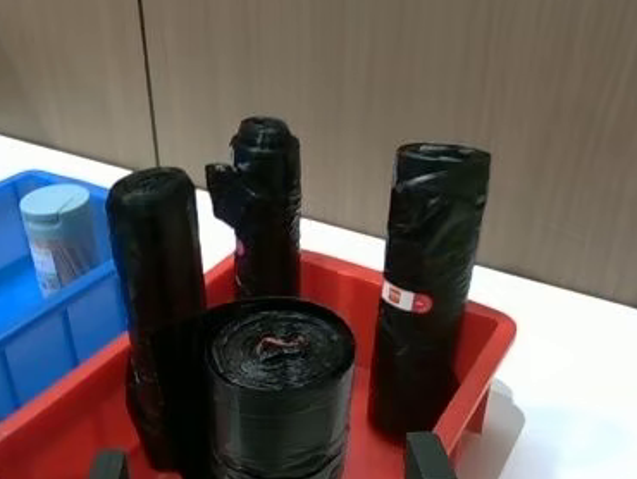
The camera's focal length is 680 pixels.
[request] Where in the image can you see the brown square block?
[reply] no brown square block visible
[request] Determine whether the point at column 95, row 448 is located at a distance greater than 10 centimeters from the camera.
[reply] yes
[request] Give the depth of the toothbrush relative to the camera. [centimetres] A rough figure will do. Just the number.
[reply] no toothbrush visible
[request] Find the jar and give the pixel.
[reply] column 59, row 235
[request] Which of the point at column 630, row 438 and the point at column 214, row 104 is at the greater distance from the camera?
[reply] point at column 214, row 104
